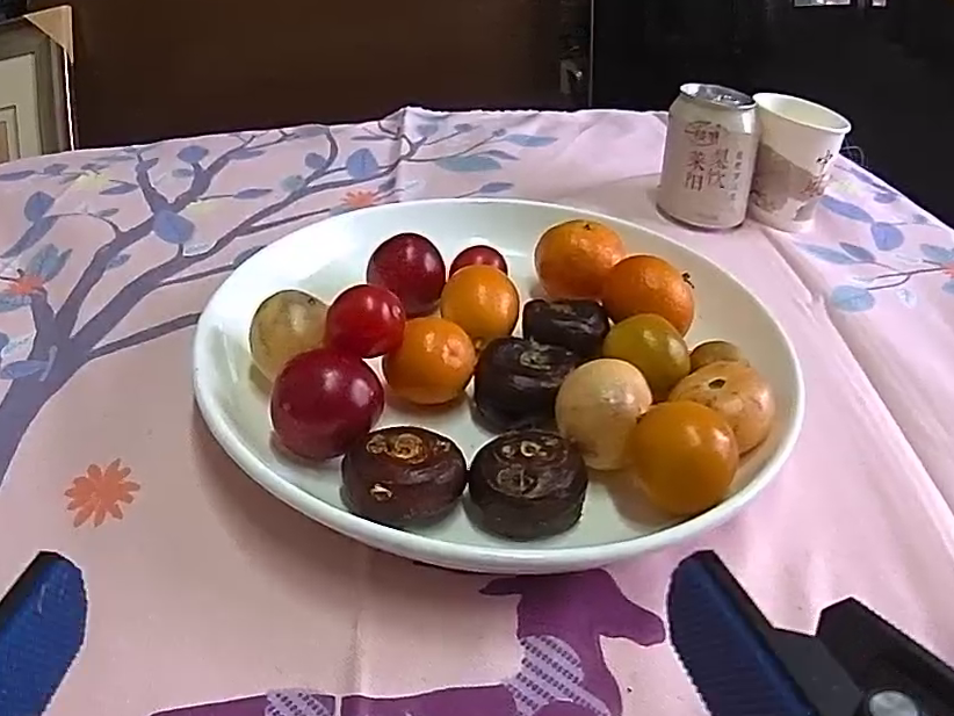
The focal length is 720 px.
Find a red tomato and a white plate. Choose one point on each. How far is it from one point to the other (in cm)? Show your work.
Red tomato: at (369, 317), depth ≈ 26.6 cm
White plate: at (324, 260), depth ≈ 36.5 cm
Difference in the image plane ≈ 4.3 cm
Depth difference = 36.5 − 26.6 = 9.9 cm
Total distance = √(difference in the image plane² + depth difference²) = √(4.3² + 9.9²) = 10.8 cm
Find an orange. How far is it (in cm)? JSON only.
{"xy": [647, 286], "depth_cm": 29.9}
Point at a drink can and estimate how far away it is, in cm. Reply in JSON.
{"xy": [710, 150], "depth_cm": 41.1}
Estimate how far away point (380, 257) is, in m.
0.339
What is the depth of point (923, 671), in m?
0.091
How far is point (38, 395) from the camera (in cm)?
31.6
